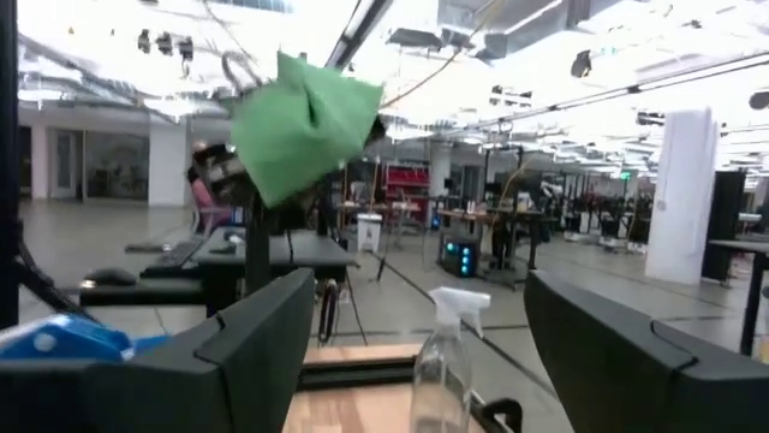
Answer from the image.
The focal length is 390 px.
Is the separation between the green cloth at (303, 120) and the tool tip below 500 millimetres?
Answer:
Yes.
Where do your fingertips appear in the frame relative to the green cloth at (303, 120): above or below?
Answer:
Below.
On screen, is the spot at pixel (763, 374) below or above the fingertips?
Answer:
Below.
